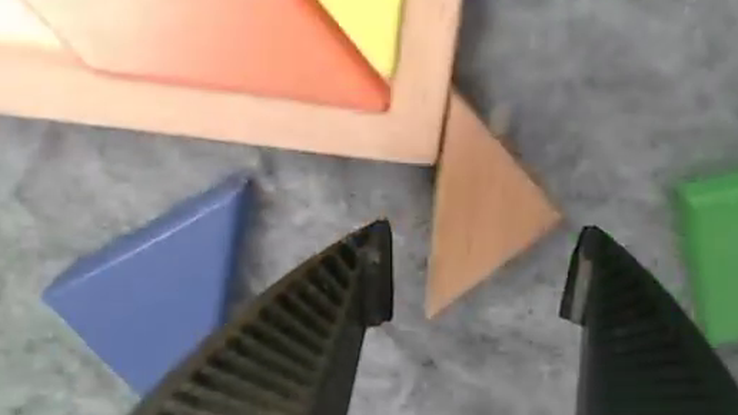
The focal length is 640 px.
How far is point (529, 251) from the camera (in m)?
0.13
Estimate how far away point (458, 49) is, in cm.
11.6
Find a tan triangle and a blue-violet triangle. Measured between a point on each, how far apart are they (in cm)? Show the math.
Tan triangle: pixel (482, 206), depth ≈ 11.9 cm
Blue-violet triangle: pixel (159, 278), depth ≈ 12.2 cm
Offset in the image plane ≈ 6.2 cm
Depth offset = 12.2 − 11.9 = 0.3 cm
Distance = √(offset in the image plane² + depth offset²) = √(6.2² + 0.3²) = 6.2 cm
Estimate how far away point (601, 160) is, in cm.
12.4
